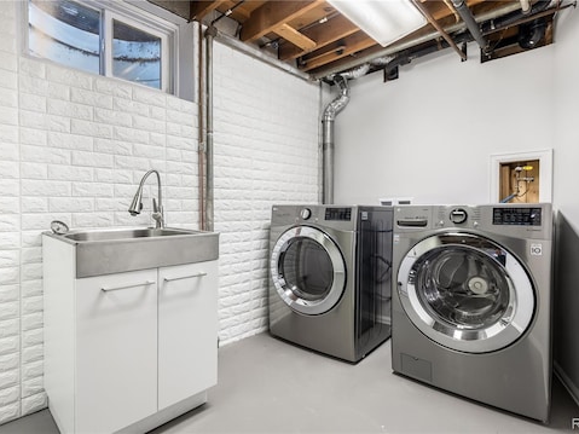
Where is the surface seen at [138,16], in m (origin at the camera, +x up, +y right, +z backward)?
(1.38, -1.04, -2.17)

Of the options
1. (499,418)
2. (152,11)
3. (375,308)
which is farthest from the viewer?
(375,308)

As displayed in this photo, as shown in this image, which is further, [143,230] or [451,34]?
[451,34]

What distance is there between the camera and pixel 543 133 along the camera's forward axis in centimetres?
255

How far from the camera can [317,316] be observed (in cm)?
248

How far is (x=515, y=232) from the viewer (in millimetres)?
1806

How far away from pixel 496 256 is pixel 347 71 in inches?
85.6

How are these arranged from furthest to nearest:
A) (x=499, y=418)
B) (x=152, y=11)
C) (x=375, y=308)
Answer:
(x=375, y=308), (x=152, y=11), (x=499, y=418)

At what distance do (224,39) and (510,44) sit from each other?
222 cm

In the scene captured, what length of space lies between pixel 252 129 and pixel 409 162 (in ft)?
4.91

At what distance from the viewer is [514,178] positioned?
2.72 meters

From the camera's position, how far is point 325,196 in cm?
353

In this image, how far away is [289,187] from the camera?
318 centimetres

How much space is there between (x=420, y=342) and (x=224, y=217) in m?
1.60

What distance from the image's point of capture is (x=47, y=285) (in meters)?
1.57

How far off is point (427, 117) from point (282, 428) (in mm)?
2714

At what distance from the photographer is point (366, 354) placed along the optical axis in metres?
2.53

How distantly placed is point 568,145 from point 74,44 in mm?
3176

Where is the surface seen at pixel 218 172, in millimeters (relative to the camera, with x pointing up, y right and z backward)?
(349, -566, -2516)

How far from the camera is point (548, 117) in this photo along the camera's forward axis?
2531 mm

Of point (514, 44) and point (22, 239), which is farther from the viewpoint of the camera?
point (514, 44)

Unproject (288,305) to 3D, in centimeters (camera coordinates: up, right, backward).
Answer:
(-71, -2, -263)

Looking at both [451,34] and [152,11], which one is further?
[451,34]
